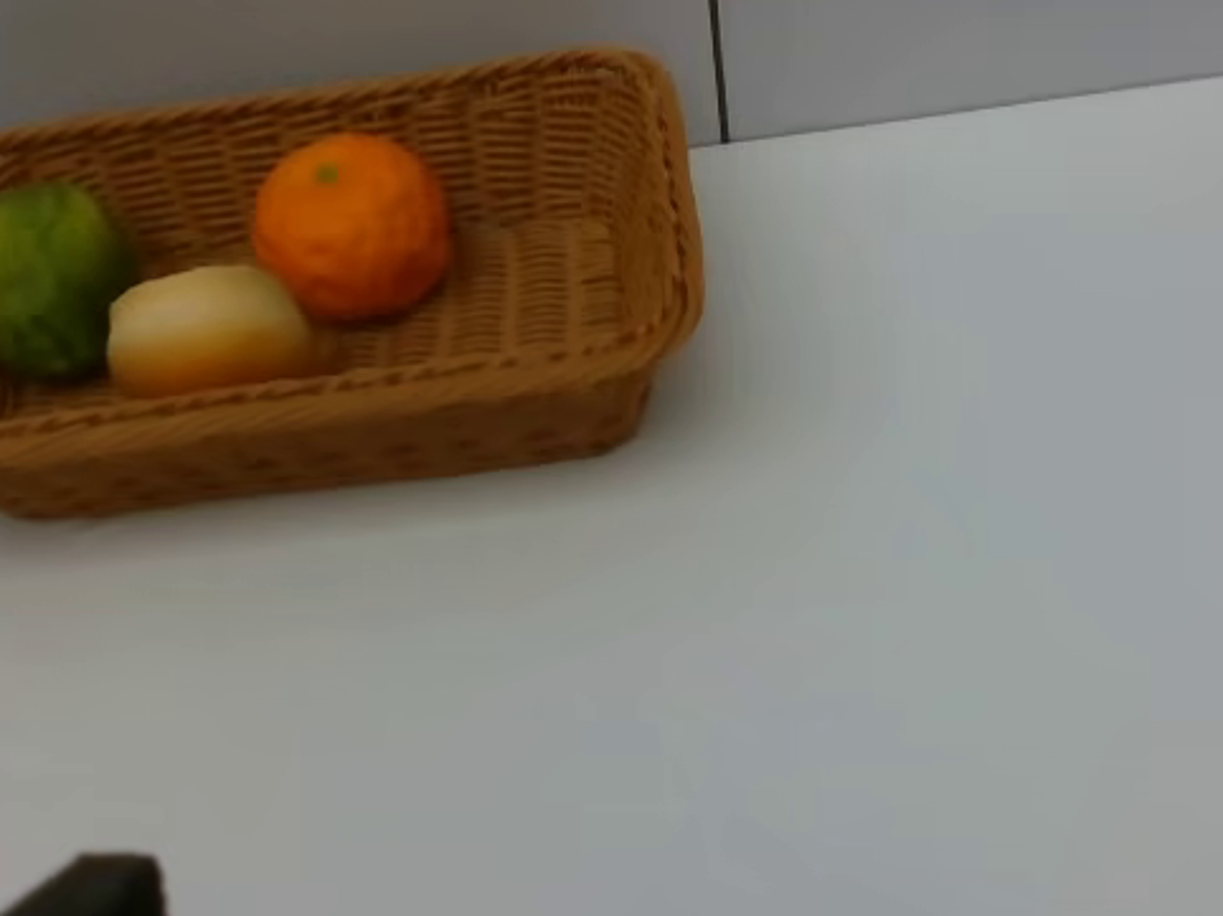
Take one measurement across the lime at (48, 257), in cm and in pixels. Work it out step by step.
Physical size ≈ 7.3 cm
Edges: (5, 368), (77, 187)
Size in the image = √((77 − 5)² + (368 − 187)²) = 195 px
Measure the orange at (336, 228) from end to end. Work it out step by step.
Physical size ≈ 7.2 cm
Edges: (252, 228), (447, 228)
Size in the image = 447 − 252 = 195 px
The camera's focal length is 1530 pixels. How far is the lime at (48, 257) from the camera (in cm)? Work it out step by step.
Depth = focal length × physical size / size in the image = 1530 × 7.3 / 195 = 57.3 cm
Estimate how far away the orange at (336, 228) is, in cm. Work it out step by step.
Depth = focal length × physical size / size in the image = 1530 × 7.2 / 195 = 56.5 cm
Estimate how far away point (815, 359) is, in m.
0.574
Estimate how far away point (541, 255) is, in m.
0.620
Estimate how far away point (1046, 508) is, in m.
0.506
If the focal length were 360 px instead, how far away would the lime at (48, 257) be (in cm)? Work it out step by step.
Depth = focal length × physical size / size in the image = 360 × 7.3 / 195 = 13.5 cm
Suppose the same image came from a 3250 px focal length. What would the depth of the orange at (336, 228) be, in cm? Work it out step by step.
Depth = focal length × physical size / size in the image = 3250 × 7.2 / 195 = 120.0 cm
